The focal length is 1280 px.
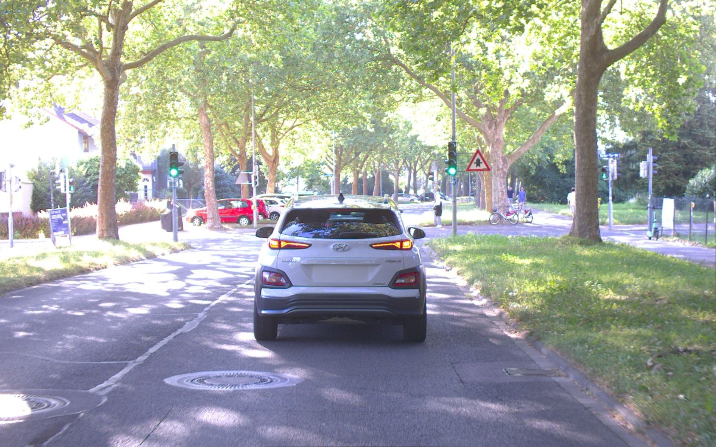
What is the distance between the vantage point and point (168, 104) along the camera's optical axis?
206 feet

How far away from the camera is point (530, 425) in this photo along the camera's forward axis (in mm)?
8802

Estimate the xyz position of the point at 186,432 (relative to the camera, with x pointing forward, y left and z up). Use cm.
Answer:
(845, 112, -140)

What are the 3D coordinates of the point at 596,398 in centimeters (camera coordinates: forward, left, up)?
(986, -186, -138)

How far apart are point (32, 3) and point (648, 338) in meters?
21.6

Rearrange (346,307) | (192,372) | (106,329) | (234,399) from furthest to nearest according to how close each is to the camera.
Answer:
(106,329), (346,307), (192,372), (234,399)

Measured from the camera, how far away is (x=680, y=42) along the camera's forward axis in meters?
31.9

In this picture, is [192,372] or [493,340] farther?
[493,340]

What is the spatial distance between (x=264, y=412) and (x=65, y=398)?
1.72 m

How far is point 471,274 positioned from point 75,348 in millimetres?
11723

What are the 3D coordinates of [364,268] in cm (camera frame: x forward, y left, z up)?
(1278, -9, -49)

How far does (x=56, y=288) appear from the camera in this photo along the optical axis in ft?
71.4

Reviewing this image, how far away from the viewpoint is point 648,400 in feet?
29.4

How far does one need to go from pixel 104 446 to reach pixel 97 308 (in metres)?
9.91

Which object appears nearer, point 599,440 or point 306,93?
point 599,440

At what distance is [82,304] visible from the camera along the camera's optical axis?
732 inches

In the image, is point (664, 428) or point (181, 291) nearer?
point (664, 428)

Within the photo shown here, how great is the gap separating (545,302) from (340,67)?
166ft

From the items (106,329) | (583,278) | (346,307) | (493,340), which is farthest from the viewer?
(583,278)

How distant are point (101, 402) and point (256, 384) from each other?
1446 mm

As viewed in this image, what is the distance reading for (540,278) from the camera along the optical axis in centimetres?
2071

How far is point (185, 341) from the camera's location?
13629 mm

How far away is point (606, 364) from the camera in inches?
418
